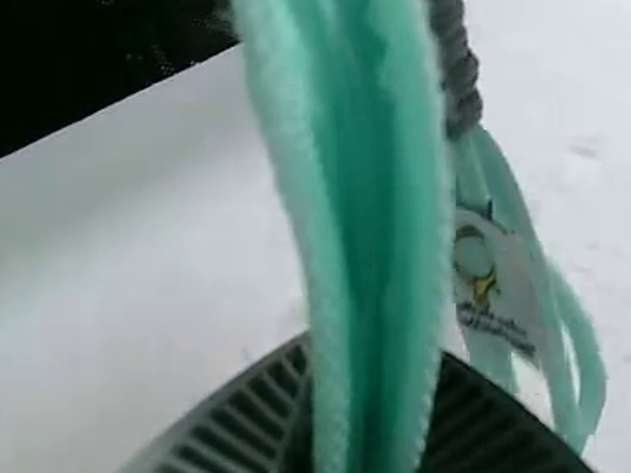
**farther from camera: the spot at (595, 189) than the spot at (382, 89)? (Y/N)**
Y

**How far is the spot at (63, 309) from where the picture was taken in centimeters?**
43.3 cm

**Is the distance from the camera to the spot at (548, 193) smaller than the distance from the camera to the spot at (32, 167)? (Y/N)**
Y

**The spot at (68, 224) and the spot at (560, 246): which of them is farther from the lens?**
the spot at (68, 224)

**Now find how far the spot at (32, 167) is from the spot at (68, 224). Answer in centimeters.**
7.2 cm

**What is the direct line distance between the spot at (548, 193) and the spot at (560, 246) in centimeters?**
3.7 cm

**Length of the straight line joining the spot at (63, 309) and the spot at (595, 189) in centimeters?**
28.2 cm

